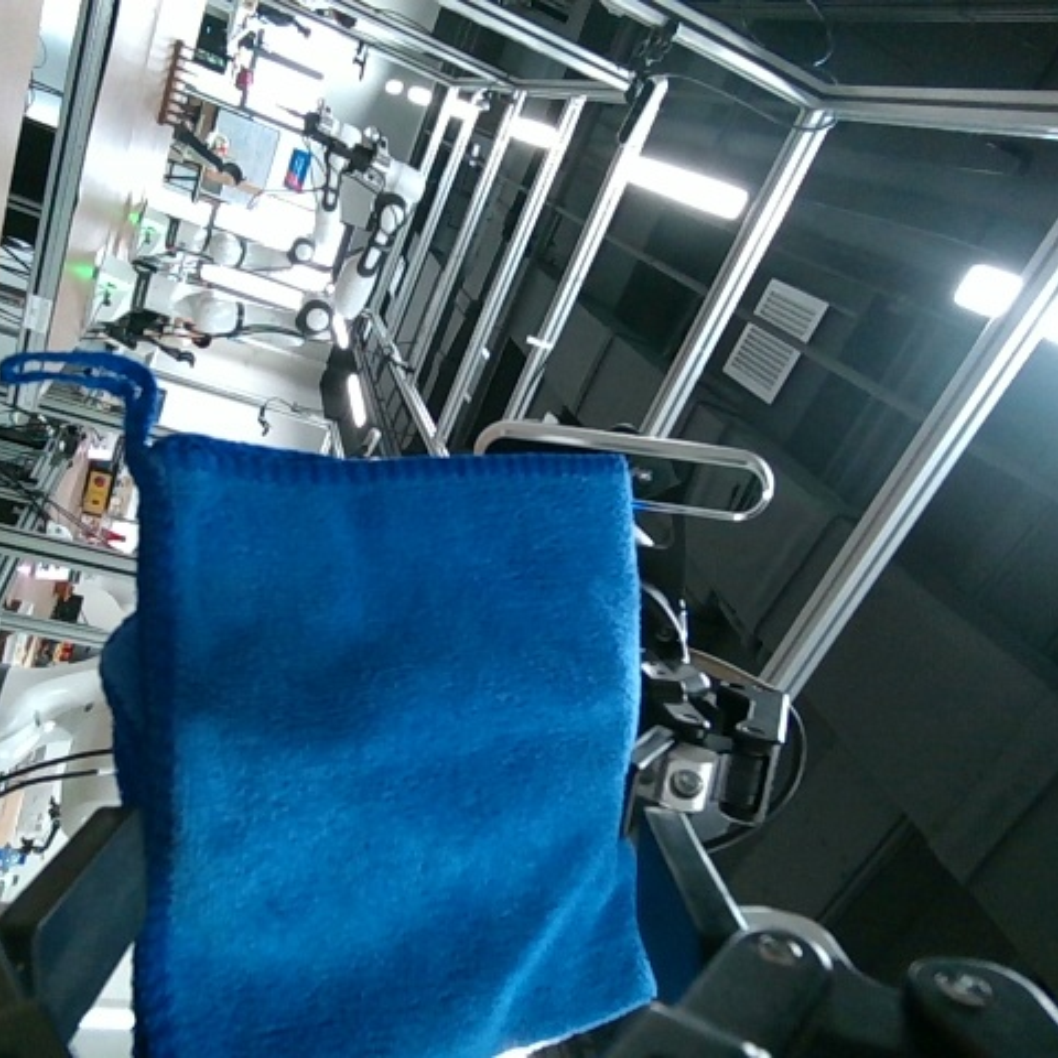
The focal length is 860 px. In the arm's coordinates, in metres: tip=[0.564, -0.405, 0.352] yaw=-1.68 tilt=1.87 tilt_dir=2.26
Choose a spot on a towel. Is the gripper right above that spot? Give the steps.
Towel: pixel (397, 752)
Going straight down, the gripper lands at: (285, 848)
Error right in the image ≈ 0.007 m
Error up in the image ≈ -0.019 m, ignoring height (the point only appears above the landing spot because of the viewpoint)
Image right, in the arm's axes = (cos(yaw), sin(yaw)) = (cos(-1.68), sin(-1.68)) = (-0.109, -0.994)
Image up, in the arm's axes = (-sin(yaw), cos(yaw)) = (0.994, -0.109)
Move = error right · image right + error up · image up = 0.007 · (-0.109, -0.994) + (-0.019) · (0.994, -0.109) = (-0.020, -0.005) m
Target = tip + move = (0.564, -0.405) + (-0.020, -0.005) = (0.544, -0.410) m
Distance to move = √((-0.020)² + (-0.005)²) = 0.021 m
Lined up (within 0.02 m)? 0.021 ≥ 0.02, so no
